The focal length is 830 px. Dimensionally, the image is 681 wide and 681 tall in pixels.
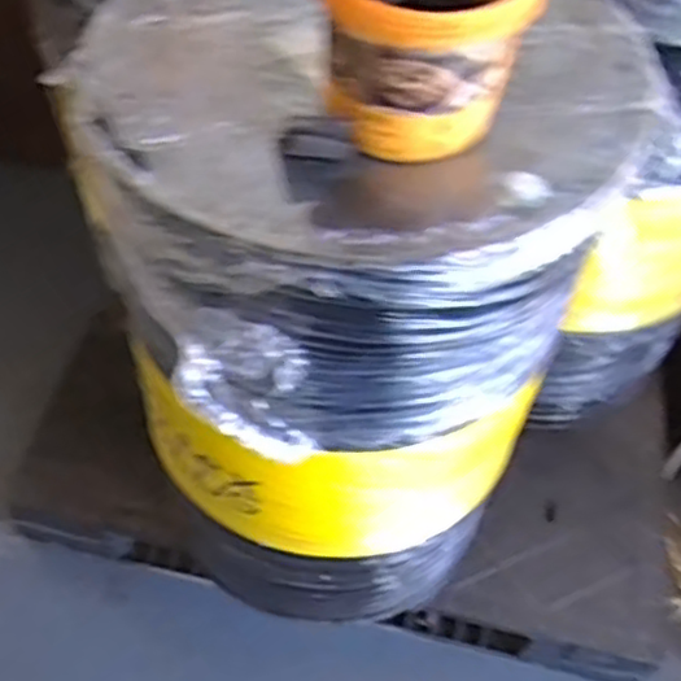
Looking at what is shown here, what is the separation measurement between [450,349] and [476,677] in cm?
86.9

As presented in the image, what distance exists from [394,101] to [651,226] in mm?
672

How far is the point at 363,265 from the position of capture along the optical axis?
699 mm

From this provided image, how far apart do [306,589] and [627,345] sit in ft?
2.225

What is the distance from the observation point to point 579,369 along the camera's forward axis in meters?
1.450

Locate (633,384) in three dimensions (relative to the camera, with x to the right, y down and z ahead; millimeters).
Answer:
(518, 83, 1546)

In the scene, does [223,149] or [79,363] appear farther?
[79,363]

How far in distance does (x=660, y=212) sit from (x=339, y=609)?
750mm

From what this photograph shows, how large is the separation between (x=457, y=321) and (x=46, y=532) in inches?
40.74

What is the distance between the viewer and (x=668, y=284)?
1358 mm

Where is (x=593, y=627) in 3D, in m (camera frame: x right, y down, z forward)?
(0.394, 0.453, 1.325)

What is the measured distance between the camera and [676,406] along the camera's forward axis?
67.55 inches

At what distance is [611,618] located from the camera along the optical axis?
1312 millimetres

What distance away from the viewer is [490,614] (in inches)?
53.75

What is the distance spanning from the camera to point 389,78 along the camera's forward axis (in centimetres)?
71.4

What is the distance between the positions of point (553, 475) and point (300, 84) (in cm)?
91.5

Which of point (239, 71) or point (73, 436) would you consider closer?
point (239, 71)

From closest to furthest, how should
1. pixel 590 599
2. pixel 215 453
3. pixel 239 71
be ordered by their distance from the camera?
pixel 239 71 < pixel 215 453 < pixel 590 599

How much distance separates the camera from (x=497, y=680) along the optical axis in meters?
1.437

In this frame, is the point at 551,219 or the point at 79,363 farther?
the point at 79,363

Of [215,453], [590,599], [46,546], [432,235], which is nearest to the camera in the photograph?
[432,235]

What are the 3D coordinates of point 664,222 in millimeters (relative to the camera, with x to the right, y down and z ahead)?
(459, -166, 1261)

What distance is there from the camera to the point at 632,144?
806 millimetres
